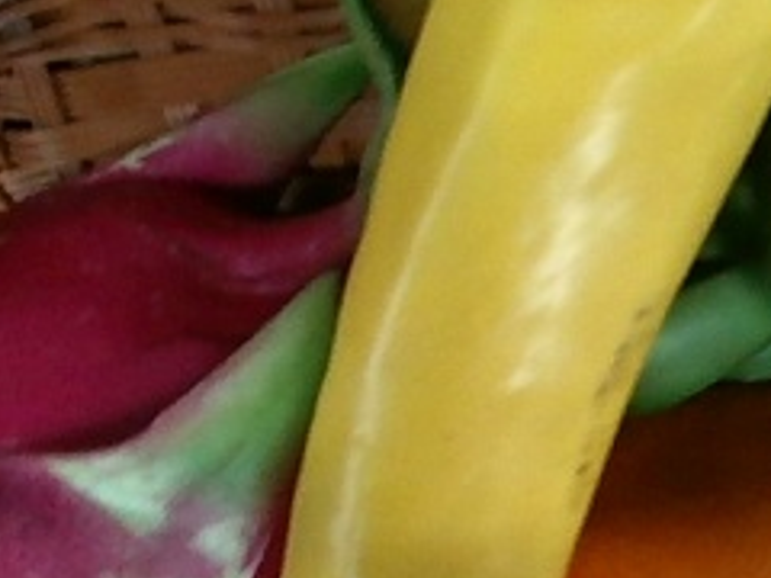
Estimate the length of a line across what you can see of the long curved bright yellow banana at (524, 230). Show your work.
Actual size ≈ 3.6 cm
Endpoints: (377, 176), (675, 286)
Apparent size = √((675 − 377)² + (286 − 176)²) = 318 px
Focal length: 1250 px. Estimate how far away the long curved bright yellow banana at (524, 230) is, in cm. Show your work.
Distance = focal length × actual size ÷ apparent size = 1250 × 3.6 ÷ 318 = 14.2 cm
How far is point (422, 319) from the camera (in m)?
0.141
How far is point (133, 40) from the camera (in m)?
0.249
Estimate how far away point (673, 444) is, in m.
0.194
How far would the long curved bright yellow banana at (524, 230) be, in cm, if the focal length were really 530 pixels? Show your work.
Distance = focal length × actual size ÷ apparent size = 530 × 3.6 ÷ 318 = 6.0 cm
